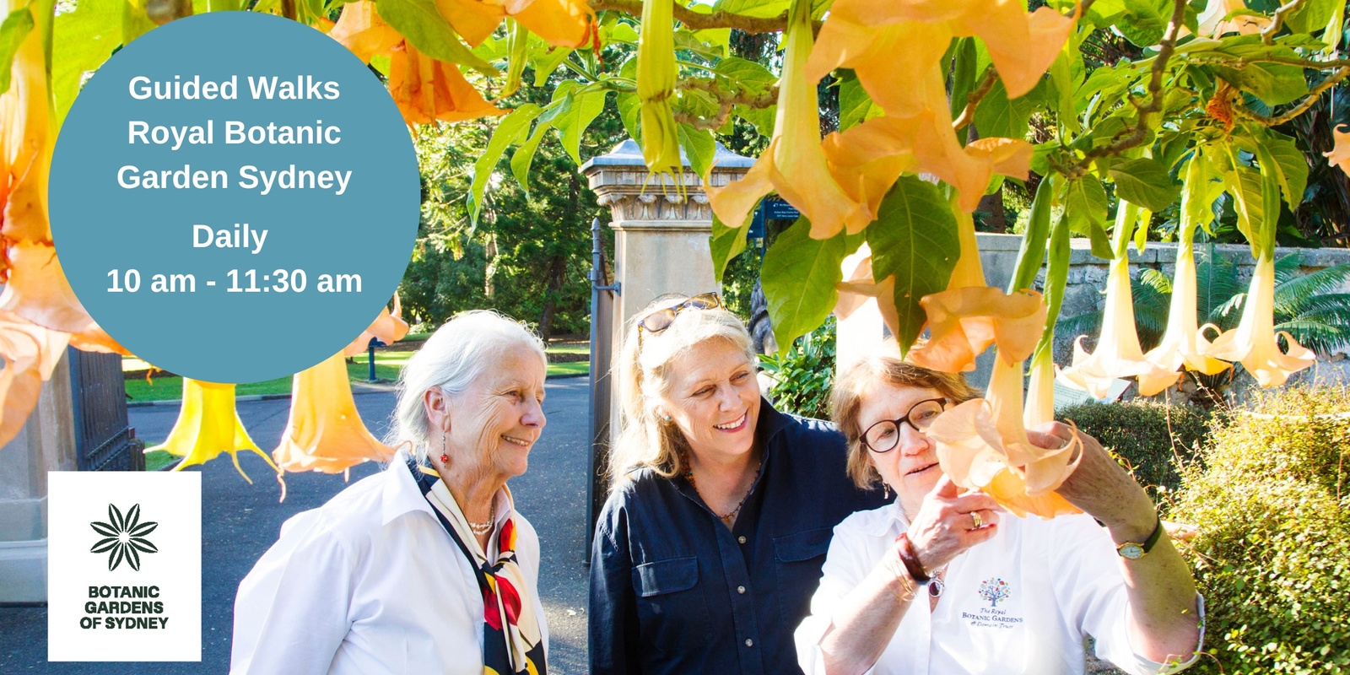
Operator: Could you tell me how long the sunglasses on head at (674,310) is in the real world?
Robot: approximately 0.14 m
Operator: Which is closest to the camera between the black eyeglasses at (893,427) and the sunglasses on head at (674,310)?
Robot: the black eyeglasses
